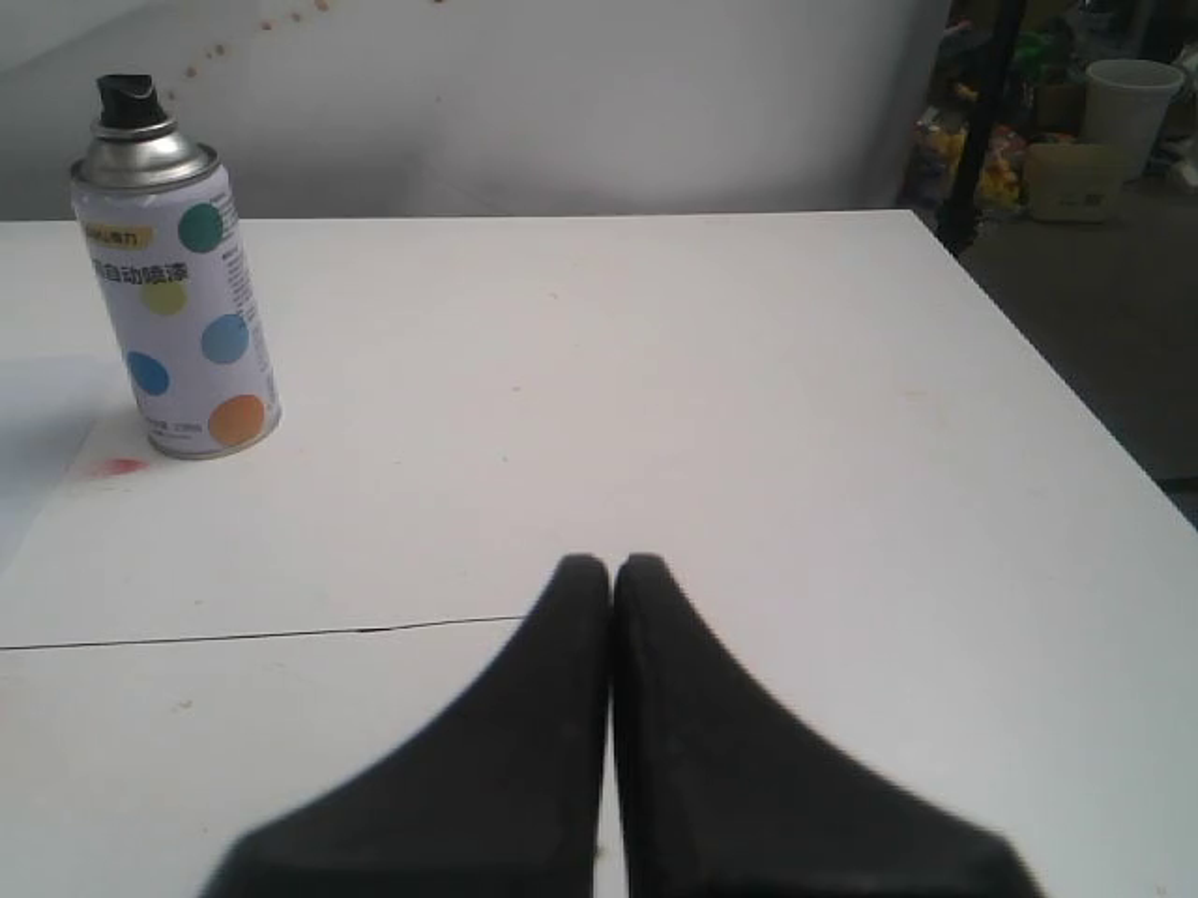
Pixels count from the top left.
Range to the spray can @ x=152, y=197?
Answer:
36.7 cm.
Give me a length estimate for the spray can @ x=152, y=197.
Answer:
17.0 cm.
